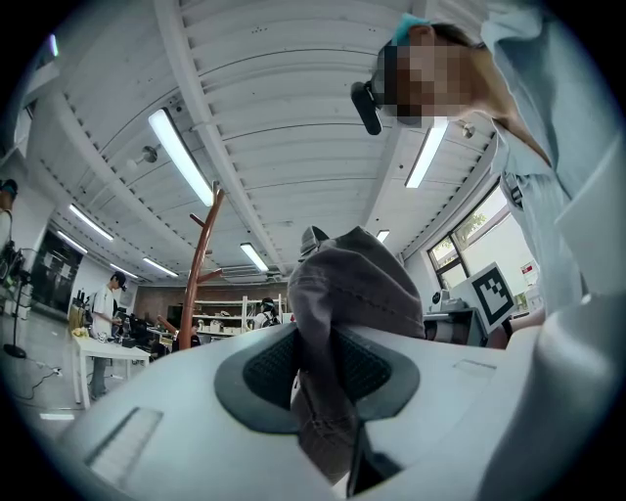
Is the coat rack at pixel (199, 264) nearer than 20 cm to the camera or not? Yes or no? no
